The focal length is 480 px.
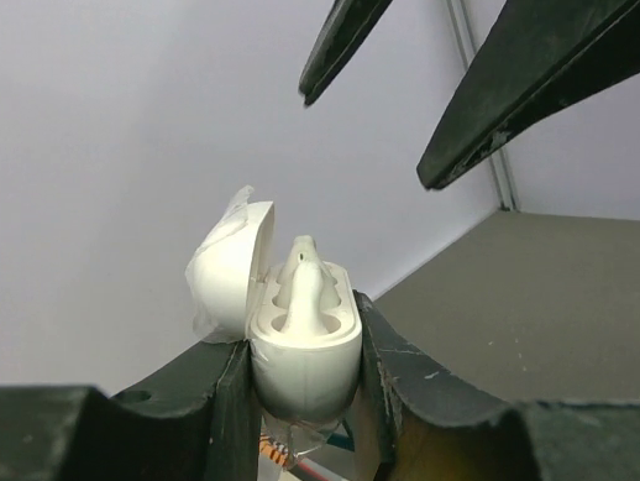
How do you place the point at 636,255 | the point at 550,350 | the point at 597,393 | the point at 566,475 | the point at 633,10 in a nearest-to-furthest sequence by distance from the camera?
the point at 566,475
the point at 633,10
the point at 597,393
the point at 550,350
the point at 636,255

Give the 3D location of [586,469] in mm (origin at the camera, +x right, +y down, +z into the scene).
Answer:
(17, 14, 31)

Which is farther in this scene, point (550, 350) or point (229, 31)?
point (229, 31)

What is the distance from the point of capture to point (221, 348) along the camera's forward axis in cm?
10.0

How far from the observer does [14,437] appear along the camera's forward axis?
0.03 m

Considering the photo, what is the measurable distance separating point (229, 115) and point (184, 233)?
0.17 meters

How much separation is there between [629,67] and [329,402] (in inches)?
3.82

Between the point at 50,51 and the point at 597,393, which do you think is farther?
the point at 50,51

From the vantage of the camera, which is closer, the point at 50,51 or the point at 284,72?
the point at 50,51

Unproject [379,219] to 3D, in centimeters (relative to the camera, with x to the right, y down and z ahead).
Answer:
(9.8, -3.5, 80.1)

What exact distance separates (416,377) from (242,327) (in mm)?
36

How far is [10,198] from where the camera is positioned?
527 mm

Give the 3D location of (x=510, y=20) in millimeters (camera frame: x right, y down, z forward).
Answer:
(51, -59, 131)

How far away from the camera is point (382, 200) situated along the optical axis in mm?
799

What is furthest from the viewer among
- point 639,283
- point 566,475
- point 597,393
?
point 639,283

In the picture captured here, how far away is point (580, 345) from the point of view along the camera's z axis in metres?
0.52

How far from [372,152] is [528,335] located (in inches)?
14.44

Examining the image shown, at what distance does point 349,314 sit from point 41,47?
57.3 cm

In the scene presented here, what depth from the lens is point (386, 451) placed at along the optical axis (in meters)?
0.07

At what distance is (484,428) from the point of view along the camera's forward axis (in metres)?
0.04

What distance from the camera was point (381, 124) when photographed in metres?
0.78

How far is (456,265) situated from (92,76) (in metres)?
0.58

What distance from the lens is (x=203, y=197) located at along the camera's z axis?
2.110 ft
